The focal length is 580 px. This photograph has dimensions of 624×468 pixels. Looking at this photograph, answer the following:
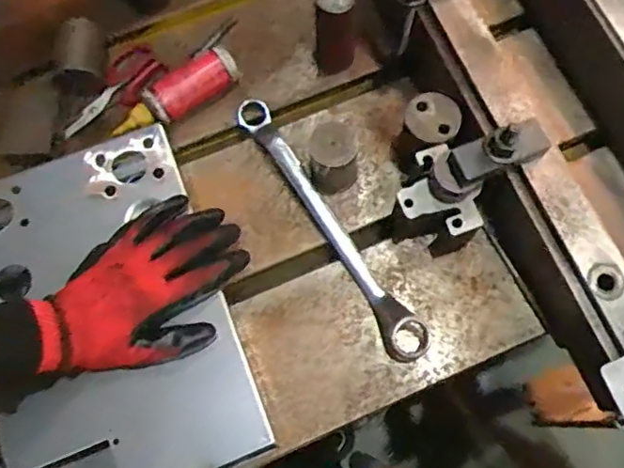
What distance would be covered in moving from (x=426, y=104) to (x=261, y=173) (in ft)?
0.560

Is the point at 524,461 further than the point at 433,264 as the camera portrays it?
Yes

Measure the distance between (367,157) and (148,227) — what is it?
223 millimetres

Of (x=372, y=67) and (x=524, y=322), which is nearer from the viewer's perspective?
(x=524, y=322)

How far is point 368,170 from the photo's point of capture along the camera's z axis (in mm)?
573

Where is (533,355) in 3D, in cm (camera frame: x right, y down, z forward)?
(45.4, 25.0, 117.4)

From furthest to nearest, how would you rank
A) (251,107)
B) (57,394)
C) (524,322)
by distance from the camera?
1. (251,107)
2. (524,322)
3. (57,394)

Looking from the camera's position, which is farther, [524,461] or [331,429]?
[524,461]

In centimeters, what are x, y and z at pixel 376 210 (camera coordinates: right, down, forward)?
(6.3, -2.3, 56.3)

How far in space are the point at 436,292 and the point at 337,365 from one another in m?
0.113

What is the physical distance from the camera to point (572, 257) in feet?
1.511

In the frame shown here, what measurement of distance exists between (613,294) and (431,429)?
854 mm

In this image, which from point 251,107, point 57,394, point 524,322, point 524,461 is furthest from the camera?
point 524,461

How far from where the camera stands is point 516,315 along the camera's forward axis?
20.64 inches

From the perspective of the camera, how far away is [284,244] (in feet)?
1.816

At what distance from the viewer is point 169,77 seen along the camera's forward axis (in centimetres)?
57.8

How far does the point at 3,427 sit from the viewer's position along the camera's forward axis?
0.445m

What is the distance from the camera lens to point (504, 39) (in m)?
0.598

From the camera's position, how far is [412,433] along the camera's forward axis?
4.041ft

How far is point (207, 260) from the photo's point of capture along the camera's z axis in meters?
0.487

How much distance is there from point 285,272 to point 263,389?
0.355 ft

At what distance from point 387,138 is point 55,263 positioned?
0.338 m

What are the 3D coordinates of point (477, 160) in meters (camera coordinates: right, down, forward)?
(0.135, -0.060, 0.467)
